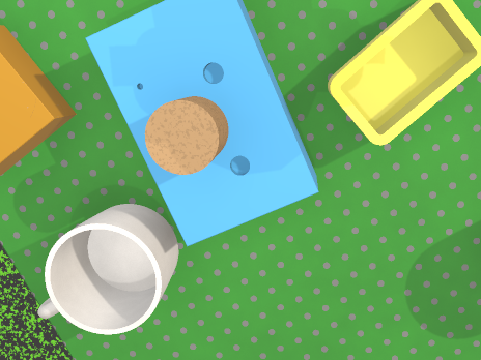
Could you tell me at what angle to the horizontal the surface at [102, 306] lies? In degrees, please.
88
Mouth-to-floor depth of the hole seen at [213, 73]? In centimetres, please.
0.8
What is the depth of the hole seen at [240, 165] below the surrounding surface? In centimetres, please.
0.8
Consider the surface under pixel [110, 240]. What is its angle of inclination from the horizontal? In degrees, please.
0
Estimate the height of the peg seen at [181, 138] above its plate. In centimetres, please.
4.9
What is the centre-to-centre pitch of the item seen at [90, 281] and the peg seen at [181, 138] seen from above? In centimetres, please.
12.4
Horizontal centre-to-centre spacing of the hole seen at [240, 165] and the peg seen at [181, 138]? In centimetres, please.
3.7
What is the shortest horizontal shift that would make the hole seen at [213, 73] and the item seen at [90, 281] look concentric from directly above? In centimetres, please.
16.1
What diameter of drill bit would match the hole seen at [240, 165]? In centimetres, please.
1.3
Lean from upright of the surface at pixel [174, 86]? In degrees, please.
90
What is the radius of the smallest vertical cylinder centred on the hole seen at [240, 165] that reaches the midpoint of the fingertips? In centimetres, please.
2.8
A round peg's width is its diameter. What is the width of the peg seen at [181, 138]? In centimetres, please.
4.3
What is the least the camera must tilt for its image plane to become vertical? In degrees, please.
78
